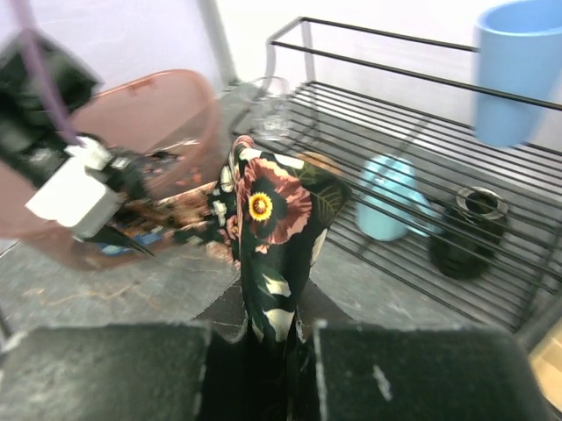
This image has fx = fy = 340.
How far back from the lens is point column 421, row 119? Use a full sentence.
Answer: Point column 421, row 119 is at a depth of 59.9 centimetres.
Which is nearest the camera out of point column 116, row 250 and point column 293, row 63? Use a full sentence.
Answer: Comparing point column 116, row 250 with point column 293, row 63, the nearer to the camera is point column 116, row 250.
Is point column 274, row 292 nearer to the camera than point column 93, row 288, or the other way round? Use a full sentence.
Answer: Out of point column 93, row 288 and point column 274, row 292, closest to the camera is point column 274, row 292.
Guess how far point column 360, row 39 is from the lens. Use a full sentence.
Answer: The z-distance from the camera to point column 360, row 39 is 60.1 centimetres.
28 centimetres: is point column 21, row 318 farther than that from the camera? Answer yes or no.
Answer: yes
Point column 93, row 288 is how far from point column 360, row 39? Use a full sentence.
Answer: As the crow flies, point column 360, row 39 to point column 93, row 288 is 62.8 centimetres.
